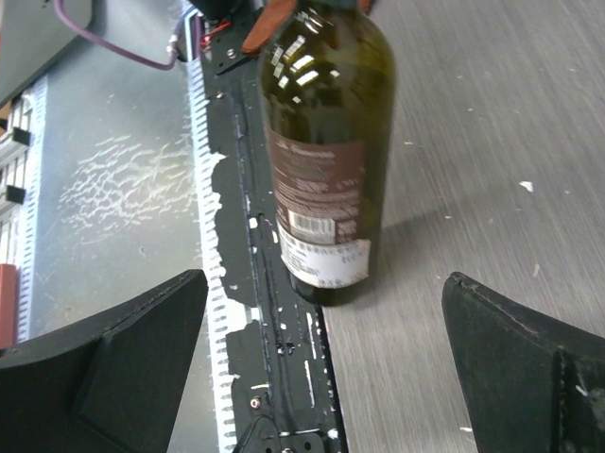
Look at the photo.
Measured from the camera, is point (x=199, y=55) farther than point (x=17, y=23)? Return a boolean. False
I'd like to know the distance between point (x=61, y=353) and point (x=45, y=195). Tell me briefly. About 70.4cm.
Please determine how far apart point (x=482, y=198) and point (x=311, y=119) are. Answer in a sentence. The distance is about 18.3cm.
